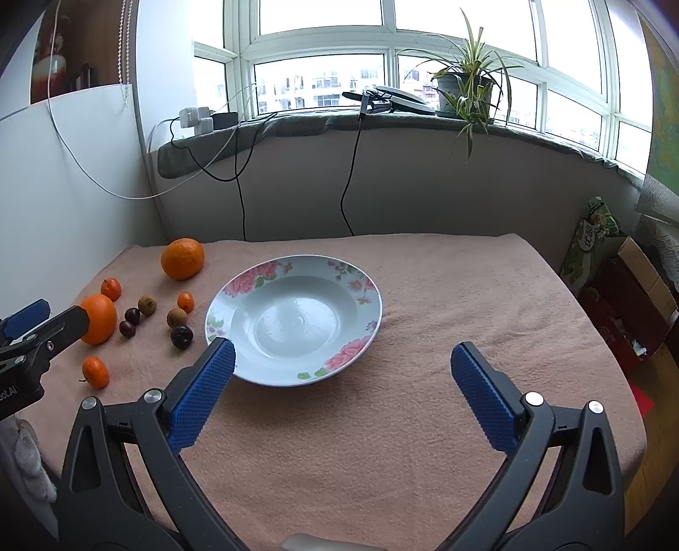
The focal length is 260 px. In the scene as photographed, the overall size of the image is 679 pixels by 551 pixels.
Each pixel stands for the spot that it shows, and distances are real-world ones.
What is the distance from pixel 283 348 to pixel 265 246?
215mm

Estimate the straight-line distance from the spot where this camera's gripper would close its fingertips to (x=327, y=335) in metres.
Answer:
0.127

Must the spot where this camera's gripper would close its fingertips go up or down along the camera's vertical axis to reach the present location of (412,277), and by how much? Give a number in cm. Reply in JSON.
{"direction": "up", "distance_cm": 2.4}

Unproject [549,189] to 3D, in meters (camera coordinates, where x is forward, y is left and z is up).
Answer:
(0.484, -0.527, 0.199)

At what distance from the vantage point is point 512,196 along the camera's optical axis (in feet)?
1.659

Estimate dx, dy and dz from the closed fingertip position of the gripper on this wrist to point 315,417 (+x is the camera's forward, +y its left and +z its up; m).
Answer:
(0.051, 0.022, -0.081)

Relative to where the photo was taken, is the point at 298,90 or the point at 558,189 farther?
the point at 298,90

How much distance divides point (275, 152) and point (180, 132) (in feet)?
1.039

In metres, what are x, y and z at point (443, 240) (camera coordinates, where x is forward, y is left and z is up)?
(0.401, -0.166, 0.045)

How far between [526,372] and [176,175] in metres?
0.715

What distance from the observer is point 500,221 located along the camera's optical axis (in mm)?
541

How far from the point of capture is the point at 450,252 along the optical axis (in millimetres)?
369

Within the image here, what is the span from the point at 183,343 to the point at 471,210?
59.0 centimetres

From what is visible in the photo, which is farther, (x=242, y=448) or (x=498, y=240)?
(x=498, y=240)

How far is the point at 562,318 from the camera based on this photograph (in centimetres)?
23.5

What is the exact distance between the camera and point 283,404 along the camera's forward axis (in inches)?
7.49

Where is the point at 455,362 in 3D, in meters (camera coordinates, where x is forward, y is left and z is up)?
(0.098, -0.048, -0.040)

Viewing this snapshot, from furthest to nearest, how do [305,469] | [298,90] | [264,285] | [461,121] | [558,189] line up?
[298,90], [558,189], [461,121], [264,285], [305,469]

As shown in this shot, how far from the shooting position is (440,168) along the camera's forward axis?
483 mm

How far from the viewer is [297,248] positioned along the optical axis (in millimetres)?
402

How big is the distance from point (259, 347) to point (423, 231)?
44.3 cm

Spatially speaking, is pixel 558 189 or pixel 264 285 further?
pixel 558 189

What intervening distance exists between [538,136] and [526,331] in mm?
502

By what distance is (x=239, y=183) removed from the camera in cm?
50.6

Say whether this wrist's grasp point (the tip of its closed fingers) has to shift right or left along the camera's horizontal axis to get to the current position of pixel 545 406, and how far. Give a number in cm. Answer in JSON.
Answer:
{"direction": "right", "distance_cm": 6.2}

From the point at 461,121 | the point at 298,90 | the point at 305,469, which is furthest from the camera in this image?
the point at 298,90

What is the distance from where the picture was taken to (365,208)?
1.742 ft
